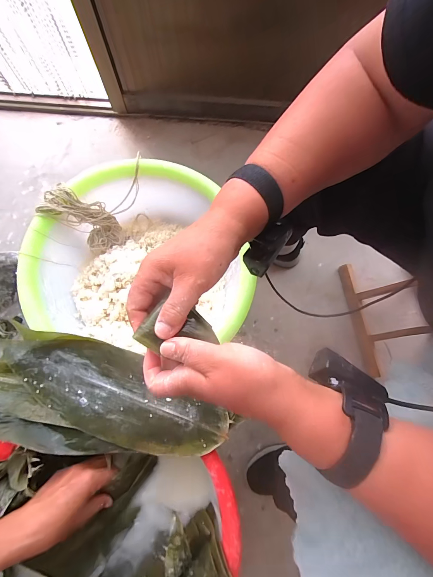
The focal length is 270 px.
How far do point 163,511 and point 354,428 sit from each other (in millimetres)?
362

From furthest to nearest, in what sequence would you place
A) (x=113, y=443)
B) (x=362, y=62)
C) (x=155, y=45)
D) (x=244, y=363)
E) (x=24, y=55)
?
(x=155, y=45) > (x=24, y=55) > (x=113, y=443) > (x=362, y=62) > (x=244, y=363)

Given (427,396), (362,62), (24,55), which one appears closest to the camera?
(362,62)

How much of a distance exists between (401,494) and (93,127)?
107.9 centimetres

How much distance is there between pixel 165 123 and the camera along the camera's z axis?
2.819 feet

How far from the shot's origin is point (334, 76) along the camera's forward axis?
0.25 meters

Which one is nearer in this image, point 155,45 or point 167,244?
point 167,244

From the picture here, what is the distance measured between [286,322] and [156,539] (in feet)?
1.76

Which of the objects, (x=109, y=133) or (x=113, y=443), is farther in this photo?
(x=109, y=133)

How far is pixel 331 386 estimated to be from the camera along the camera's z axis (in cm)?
25.2

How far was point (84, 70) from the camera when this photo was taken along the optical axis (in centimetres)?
78.1

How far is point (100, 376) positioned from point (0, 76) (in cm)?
102.6

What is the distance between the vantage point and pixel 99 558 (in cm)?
37.8

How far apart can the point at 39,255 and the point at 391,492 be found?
0.51 m

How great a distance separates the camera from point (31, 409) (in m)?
0.36

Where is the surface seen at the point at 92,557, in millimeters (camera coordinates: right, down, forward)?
(-174, 378, 377)

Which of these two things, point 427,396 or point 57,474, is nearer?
point 427,396

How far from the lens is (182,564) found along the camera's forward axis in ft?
1.13

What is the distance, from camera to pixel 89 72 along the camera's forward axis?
0.78 metres

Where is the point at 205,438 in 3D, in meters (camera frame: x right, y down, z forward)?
(-0.014, 0.201, 0.361)

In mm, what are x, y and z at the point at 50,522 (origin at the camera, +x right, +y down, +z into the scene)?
(-191, 269, 309)

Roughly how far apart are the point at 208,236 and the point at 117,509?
421 millimetres

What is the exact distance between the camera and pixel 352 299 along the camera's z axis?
2.450 feet
